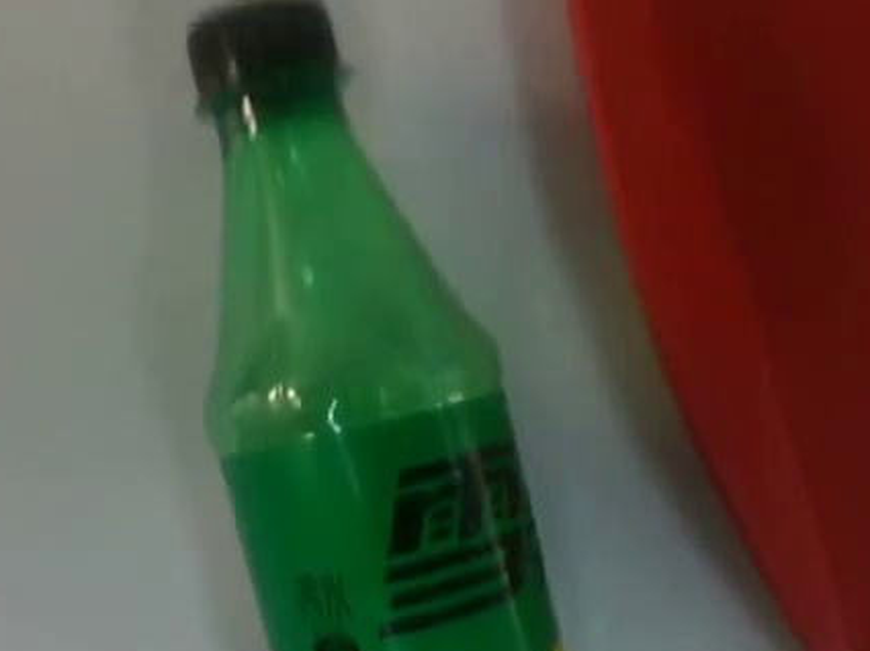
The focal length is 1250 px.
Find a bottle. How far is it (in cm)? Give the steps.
Position in the image: (359, 424)
Opposite edges: (239, 537), (518, 471)
Span in pixels = √((518 − 239)² + (537 − 471)²) = 287 px
True span ≈ 5.5 cm
Depth = focal length × true span / span in pixels = 1250 × 5.5 / 287 = 24.0 cm
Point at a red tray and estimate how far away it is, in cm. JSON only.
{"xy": [795, 138], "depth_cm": 31.3}
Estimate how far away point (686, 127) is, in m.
0.283
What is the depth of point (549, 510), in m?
0.300
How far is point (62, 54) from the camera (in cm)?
27.0
